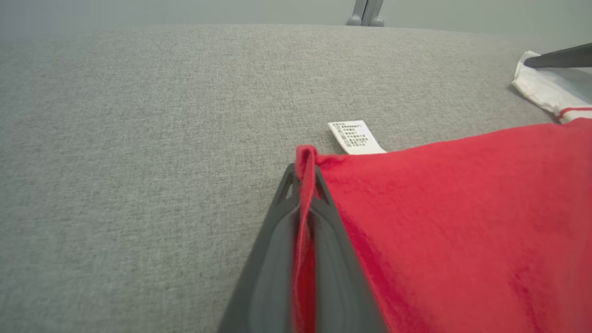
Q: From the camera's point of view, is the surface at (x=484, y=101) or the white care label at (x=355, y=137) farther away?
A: the surface at (x=484, y=101)
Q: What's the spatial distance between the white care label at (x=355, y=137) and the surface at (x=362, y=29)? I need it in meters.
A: 0.180 m
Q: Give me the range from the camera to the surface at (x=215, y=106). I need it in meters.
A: 0.150 m
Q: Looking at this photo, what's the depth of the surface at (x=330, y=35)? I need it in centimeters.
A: 23.3 cm
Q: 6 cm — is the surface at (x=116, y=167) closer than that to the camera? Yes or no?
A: no
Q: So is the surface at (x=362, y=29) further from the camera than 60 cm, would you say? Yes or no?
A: no
